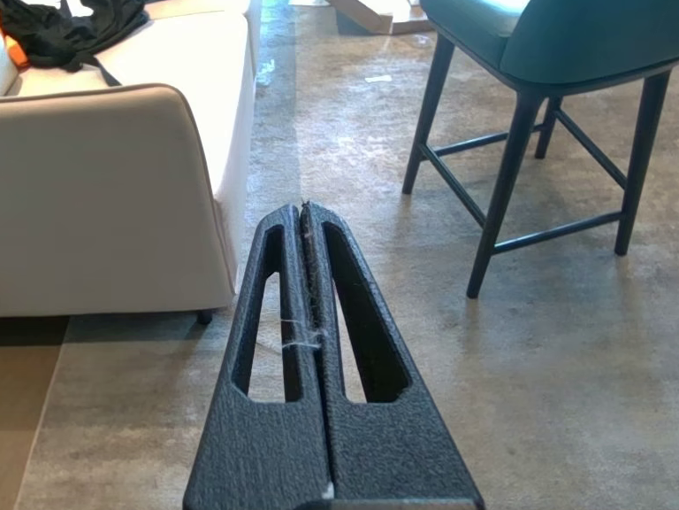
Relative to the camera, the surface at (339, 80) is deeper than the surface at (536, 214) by 0.39 m.
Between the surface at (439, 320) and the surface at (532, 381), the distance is 0.22 m.
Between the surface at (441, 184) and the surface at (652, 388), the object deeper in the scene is the surface at (441, 184).
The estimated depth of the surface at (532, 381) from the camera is 1.23 m.
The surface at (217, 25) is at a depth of 1.39 m.
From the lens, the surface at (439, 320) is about 1.32 m away.
